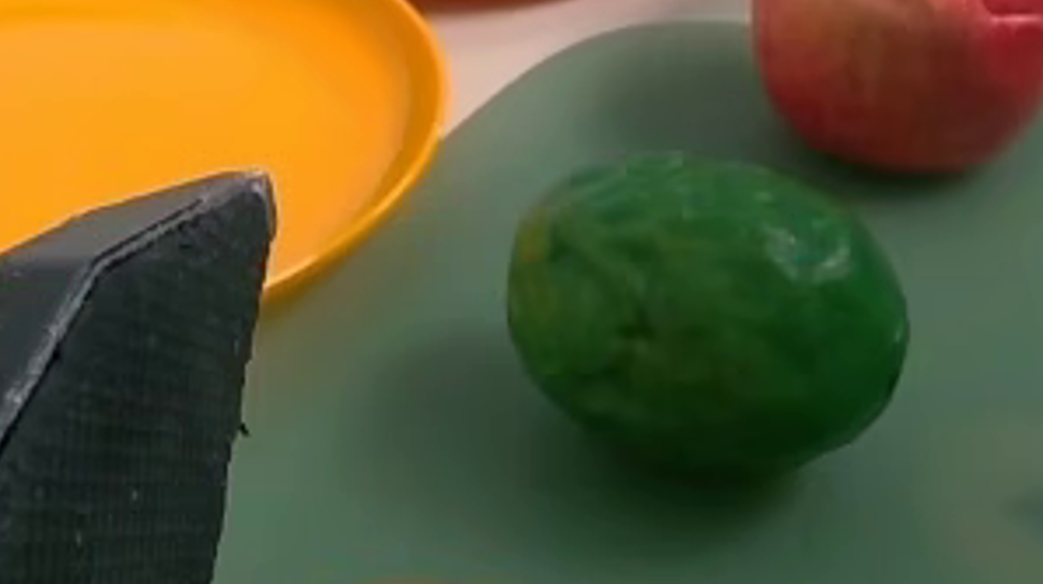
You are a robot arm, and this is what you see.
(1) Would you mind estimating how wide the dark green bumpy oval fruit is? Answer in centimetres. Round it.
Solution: A grasp on the dark green bumpy oval fruit requires a jaw opening of about 6 cm.
